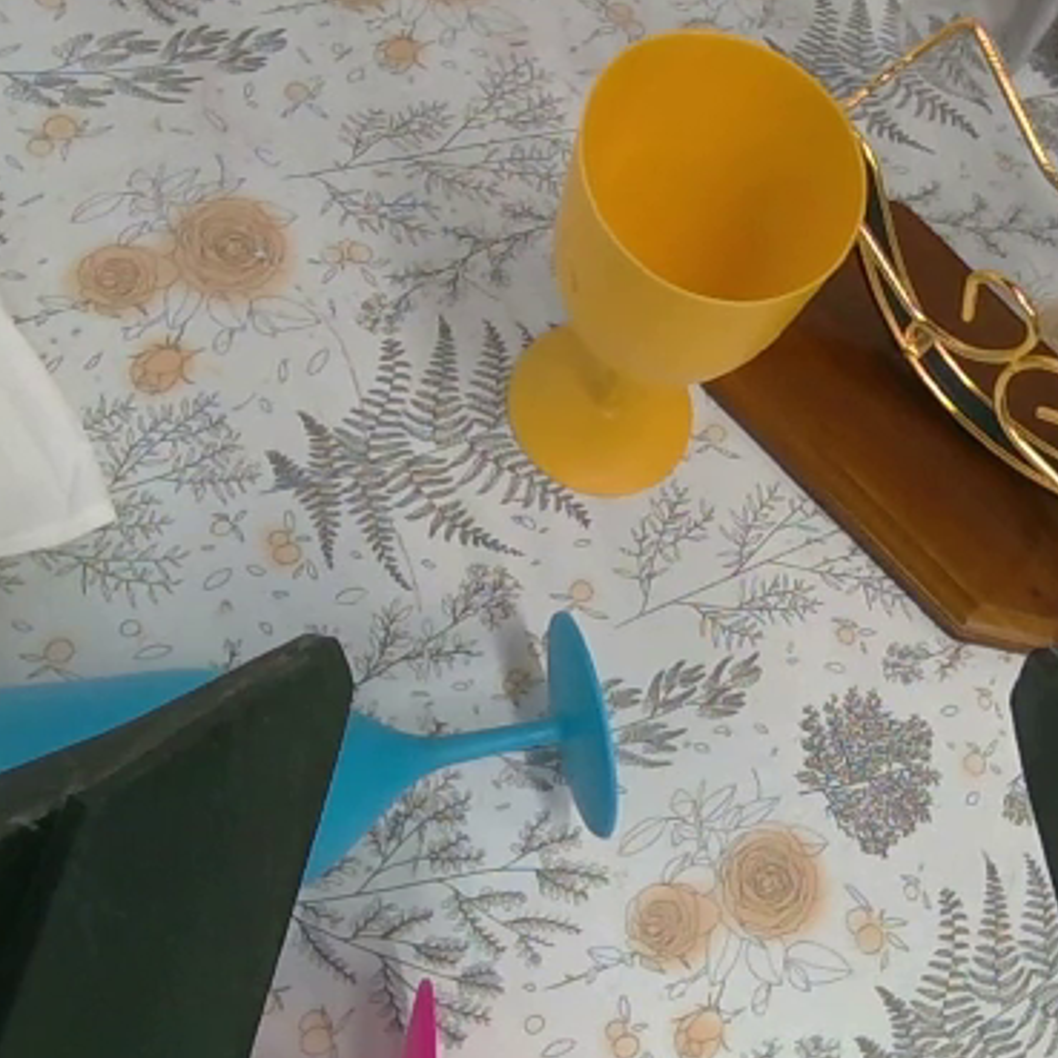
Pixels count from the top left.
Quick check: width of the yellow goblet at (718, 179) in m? Looks like 0.069 metres.
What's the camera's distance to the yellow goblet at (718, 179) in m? Estimated at 0.332 metres.
